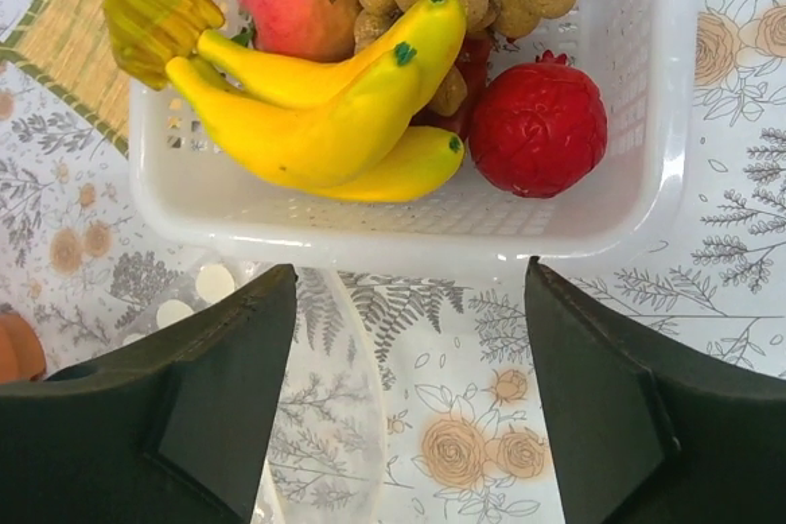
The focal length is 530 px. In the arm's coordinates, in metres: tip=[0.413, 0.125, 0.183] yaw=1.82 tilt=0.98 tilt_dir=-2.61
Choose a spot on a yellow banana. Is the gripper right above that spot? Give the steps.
Yellow banana: at (320, 147)
Where the gripper would land: (474, 264)
Gap right in the image ≈ -0.061 m
Gap up in the image ≈ 0.048 m
Image right, in the arm's axes = (cos(yaw), sin(yaw)) = (cos(1.82), sin(1.82)) = (-0.247, 0.969)
Image up, in the arm's axes = (-sin(yaw), cos(yaw)) = (-0.969, -0.247)
Move = gap right × image right + gap up × image up = -0.061 × (-0.247, 0.969) + 0.048 × (-0.969, -0.247) = (-0.031, -0.071) m
Goal = tip + move = (0.413, 0.125) + (-0.031, -0.071) = (0.382, 0.054) m
Length of the move = √((-0.031)² + (-0.071)²) = 0.077 m
Lined up (within 0.02 m)? 0.077 ≥ 0.02, so no
